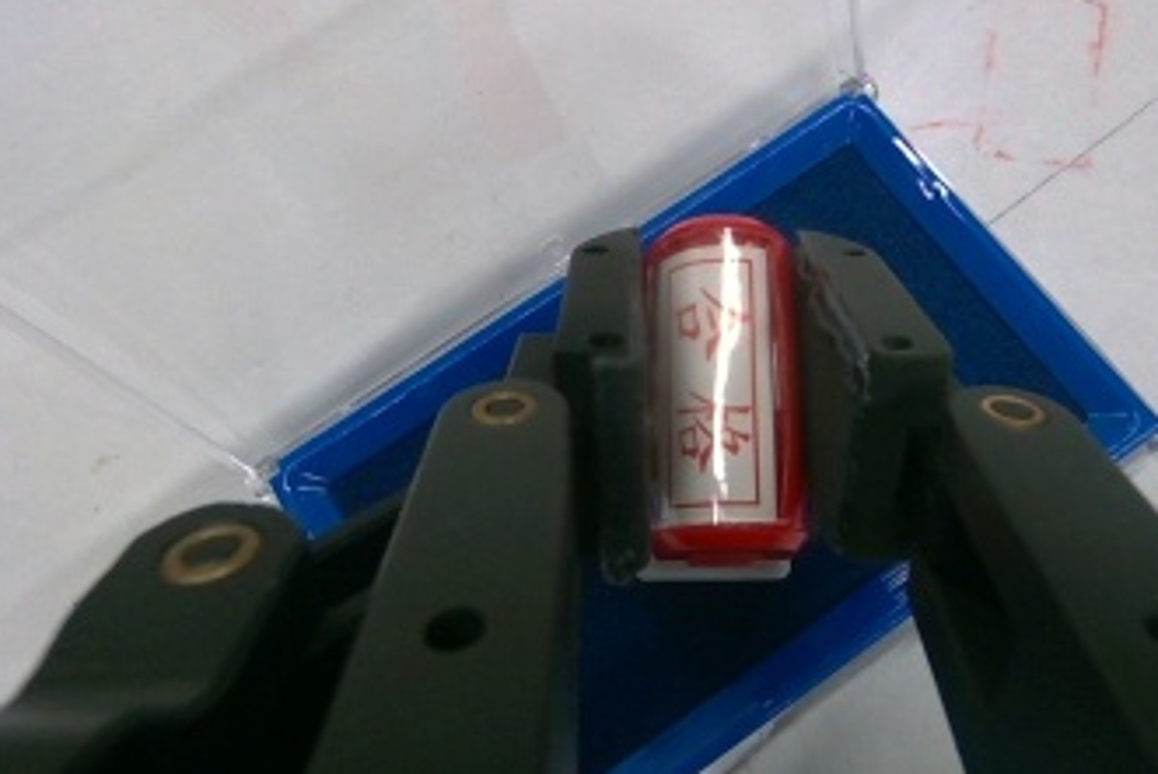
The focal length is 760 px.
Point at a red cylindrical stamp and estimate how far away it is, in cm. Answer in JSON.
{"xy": [718, 264], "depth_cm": 10.6}
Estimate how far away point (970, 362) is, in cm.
13.2
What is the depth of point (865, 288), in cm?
9.6
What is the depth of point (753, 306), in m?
0.10
